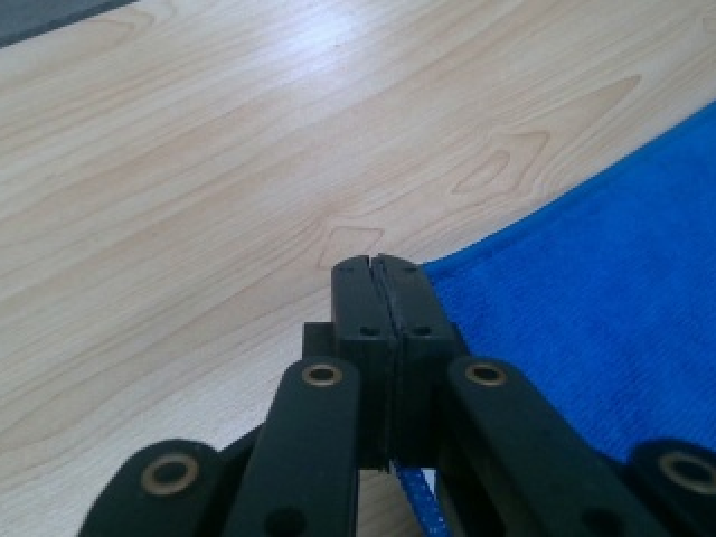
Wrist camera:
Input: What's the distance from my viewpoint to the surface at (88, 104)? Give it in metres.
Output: 0.212 metres
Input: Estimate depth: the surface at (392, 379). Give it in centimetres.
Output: 8.4 centimetres
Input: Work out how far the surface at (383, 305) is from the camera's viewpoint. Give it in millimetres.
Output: 94 millimetres
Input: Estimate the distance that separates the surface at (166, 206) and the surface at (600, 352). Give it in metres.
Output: 0.172 metres
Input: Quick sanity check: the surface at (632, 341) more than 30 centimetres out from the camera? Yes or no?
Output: No
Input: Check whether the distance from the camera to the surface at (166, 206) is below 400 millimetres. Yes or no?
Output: Yes
